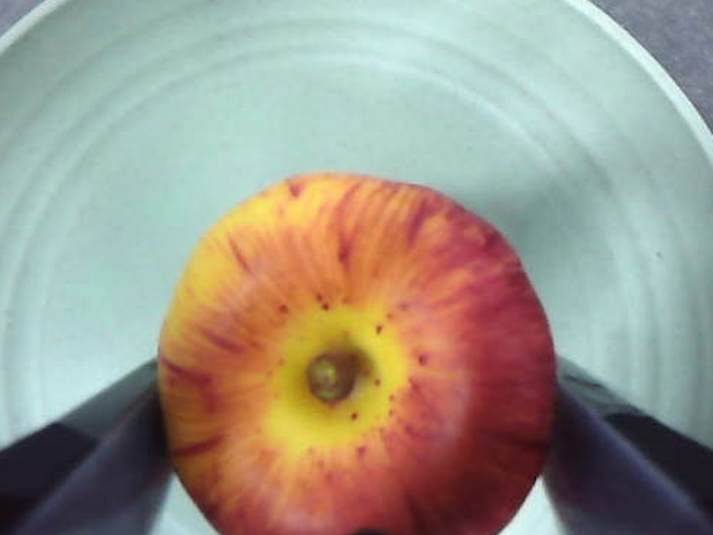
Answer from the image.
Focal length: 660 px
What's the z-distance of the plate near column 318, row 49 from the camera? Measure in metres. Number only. 0.174
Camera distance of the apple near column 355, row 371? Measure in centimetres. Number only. 10.1
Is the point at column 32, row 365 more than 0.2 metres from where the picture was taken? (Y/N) N
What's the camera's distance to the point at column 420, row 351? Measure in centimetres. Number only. 9.9
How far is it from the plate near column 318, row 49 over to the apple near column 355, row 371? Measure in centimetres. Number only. 10.4
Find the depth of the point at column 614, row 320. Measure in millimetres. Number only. 160
